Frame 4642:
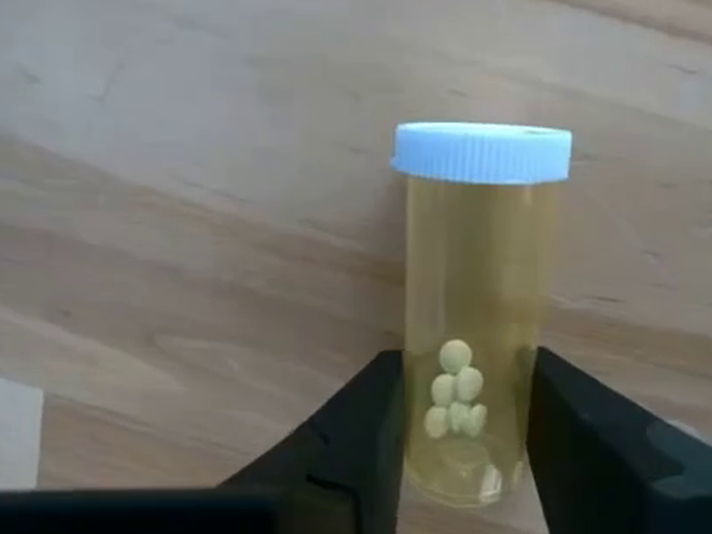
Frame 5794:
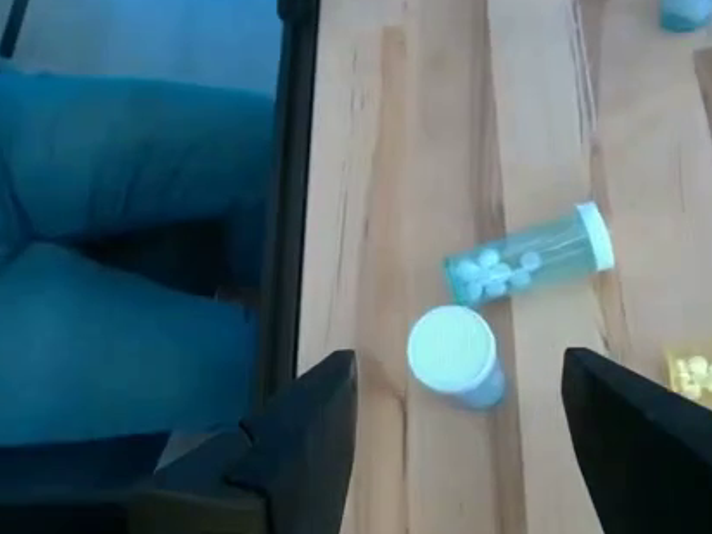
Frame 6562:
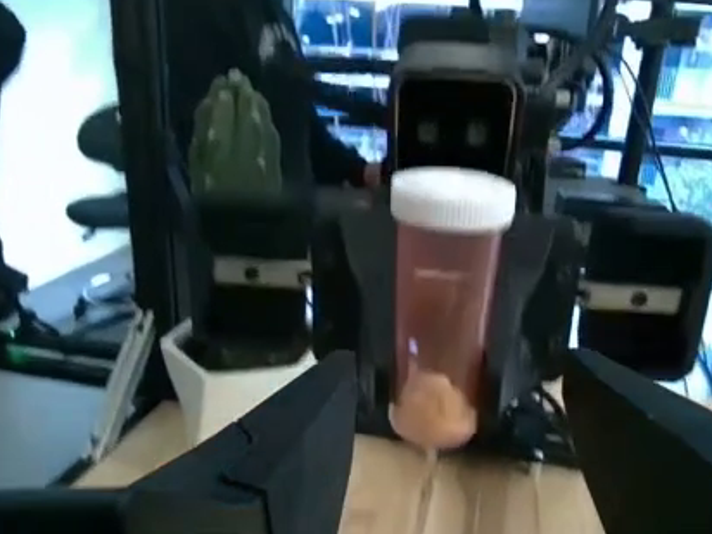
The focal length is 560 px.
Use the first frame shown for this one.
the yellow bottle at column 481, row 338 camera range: 3.4 inches.
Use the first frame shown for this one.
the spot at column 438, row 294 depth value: 3.4 inches.
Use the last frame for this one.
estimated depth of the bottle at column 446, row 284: 4.6 inches.
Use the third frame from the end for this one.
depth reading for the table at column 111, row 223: 4.5 inches.
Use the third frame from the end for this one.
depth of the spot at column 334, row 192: 4.1 inches.
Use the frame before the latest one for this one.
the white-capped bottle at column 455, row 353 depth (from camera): 6.5 inches.
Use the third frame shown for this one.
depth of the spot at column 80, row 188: 116.8 inches.
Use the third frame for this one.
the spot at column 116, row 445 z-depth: 22.8 inches.
